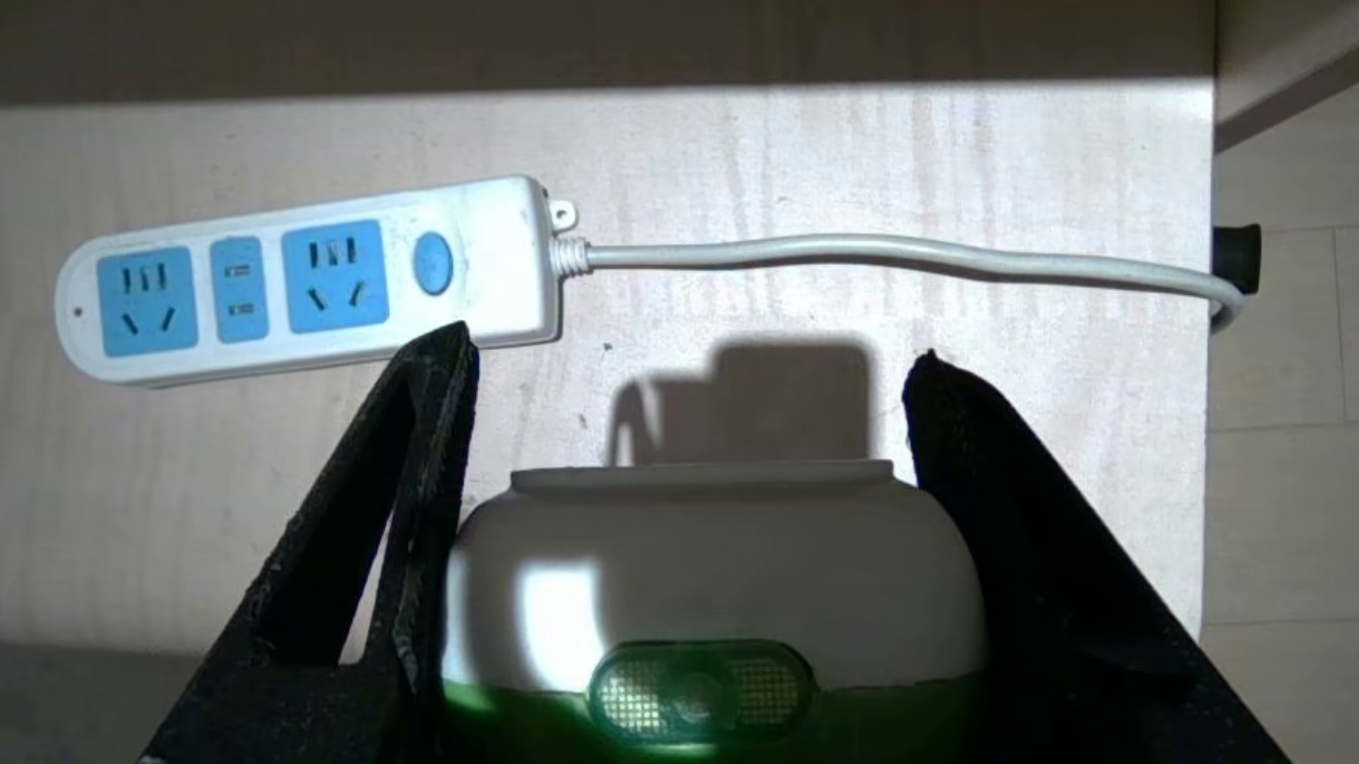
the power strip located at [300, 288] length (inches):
7
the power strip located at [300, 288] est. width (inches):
2
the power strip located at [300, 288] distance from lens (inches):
13
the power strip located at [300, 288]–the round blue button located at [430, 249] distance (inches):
2
